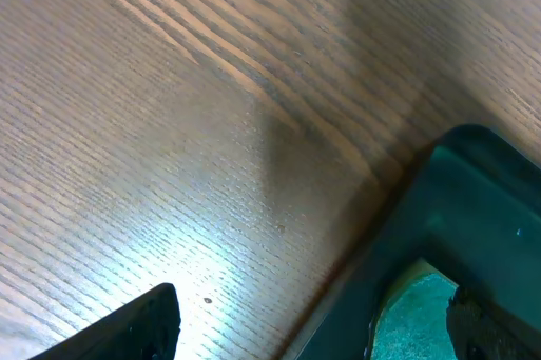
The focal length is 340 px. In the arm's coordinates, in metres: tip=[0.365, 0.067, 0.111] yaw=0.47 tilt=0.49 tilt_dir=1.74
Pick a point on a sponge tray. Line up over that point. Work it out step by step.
Sponge tray: at (523, 245)
Where the gripper would land: (282, 238)
Offset right in the image ≈ 0.165 m
Offset up in the image ≈ -0.007 m
Image right, in the arm's axes = (cos(yaw), sin(yaw)) = (cos(0.47), sin(0.47)) = (0.892, 0.453)
Image up, in the arm's axes = (-sin(yaw), cos(yaw)) = (-0.453, 0.892)
Move = offset right × image right + offset up × image up = 0.165 × (0.892, 0.453) + (-0.007) × (-0.453, 0.892) = (0.150, 0.069) m
Target = tip + move = (0.365, 0.067) + (0.150, 0.069) = (0.515, 0.136) m
Length of the move = √(0.150² + 0.069²) = 0.165 m
Lined up already (within 0.02 m)? 0.165 ≥ 0.02, so no
